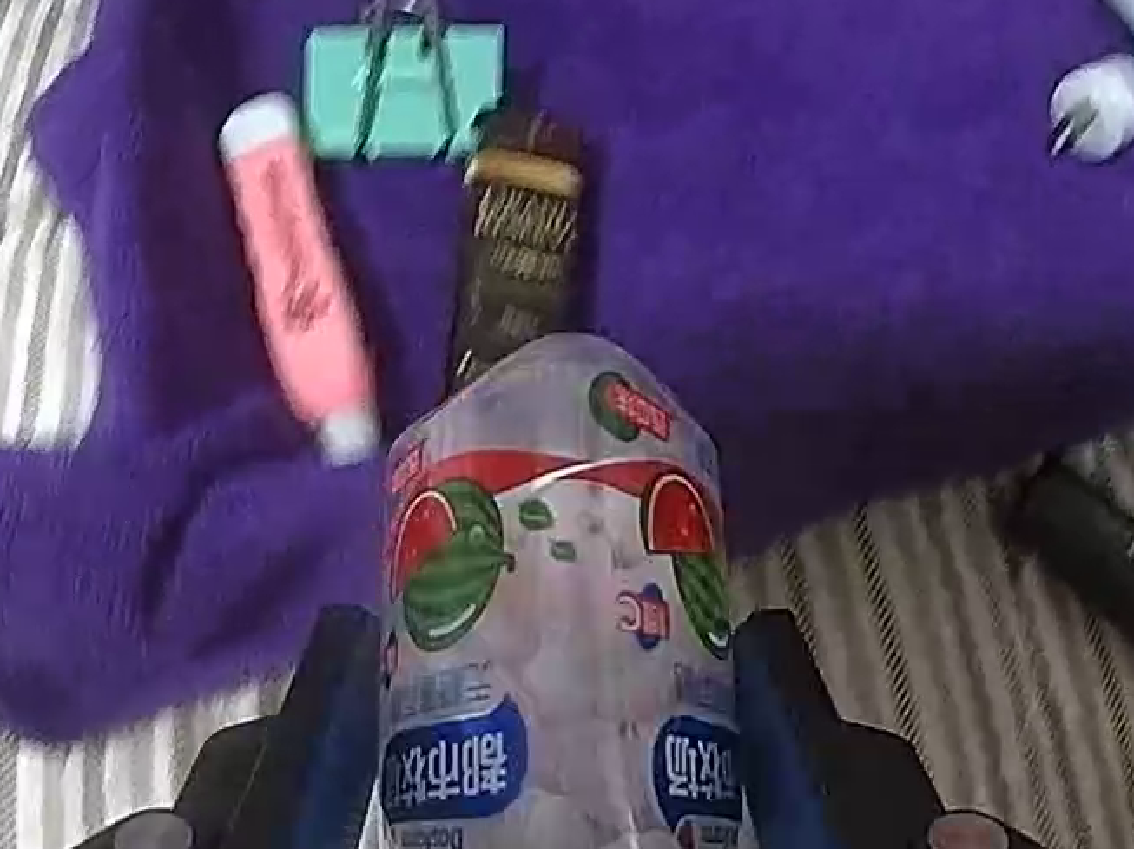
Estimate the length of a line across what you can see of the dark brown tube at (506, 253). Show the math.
Actual size ≈ 2.3 cm
Edge pixels: (459, 249), (584, 262)
Size in the image = sqrt((584 - 459)^2 + (262 - 249)^2) = 126 px
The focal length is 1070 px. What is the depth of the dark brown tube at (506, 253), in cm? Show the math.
Distance from the camera = focal length * actual size / size in the image = 1070 * 2.3 / 126 = 19.5 cm
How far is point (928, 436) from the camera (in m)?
0.180
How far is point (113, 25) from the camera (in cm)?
19.5
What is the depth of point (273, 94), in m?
0.229
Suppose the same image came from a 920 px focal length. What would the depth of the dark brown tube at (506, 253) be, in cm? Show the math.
Distance from the camera = focal length * actual size / size in the image = 920 * 2.3 / 126 = 16.8 cm
